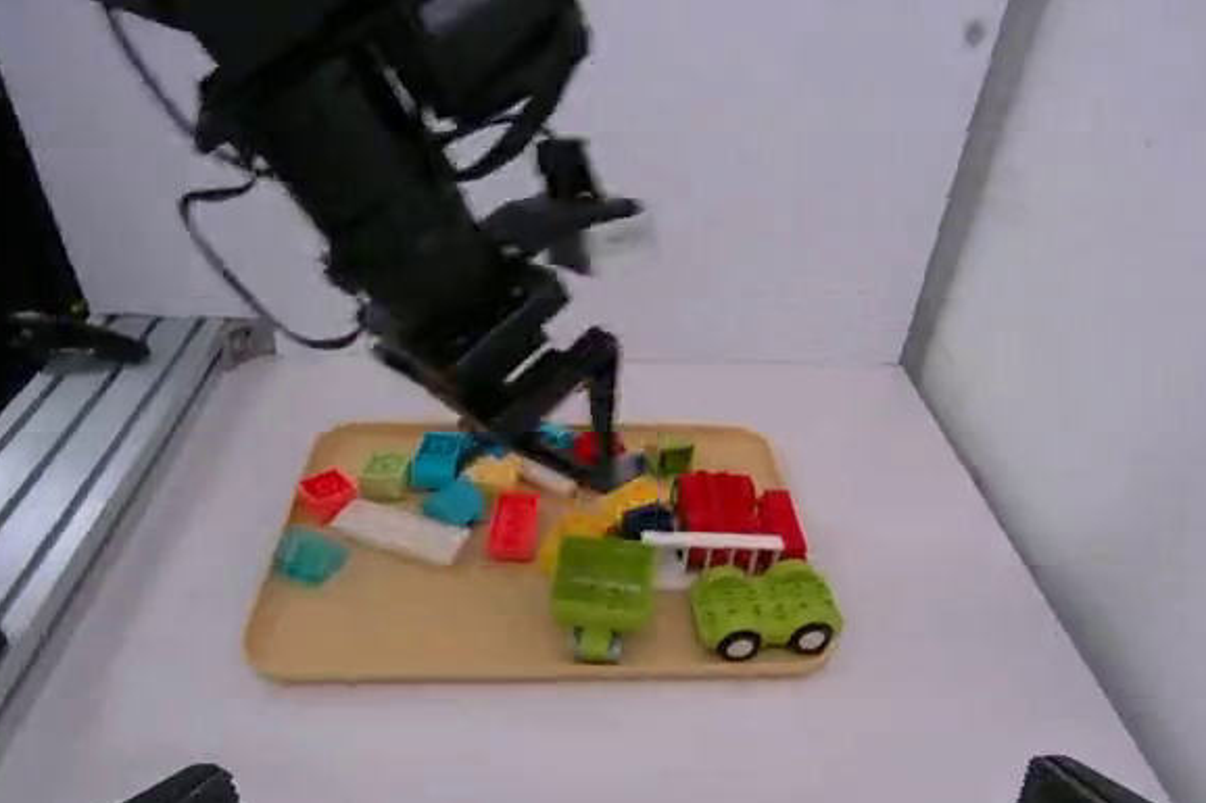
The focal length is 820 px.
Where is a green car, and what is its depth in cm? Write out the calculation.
Position in the image: (783, 603)
Endpoints: (692, 616), (836, 603)
Span in the image = sqrt((836 - 692)^2 + (616 - 603)^2) = 145 px
True span ≈ 9.4 cm
Depth = focal length * true span / span in the image = 820 * 9.4 / 145 = 53.2 cm
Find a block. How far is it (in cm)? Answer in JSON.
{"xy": [510, 541], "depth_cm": 58.8}
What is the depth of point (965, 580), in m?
0.607
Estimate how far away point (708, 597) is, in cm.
54.3
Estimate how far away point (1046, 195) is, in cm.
63.9
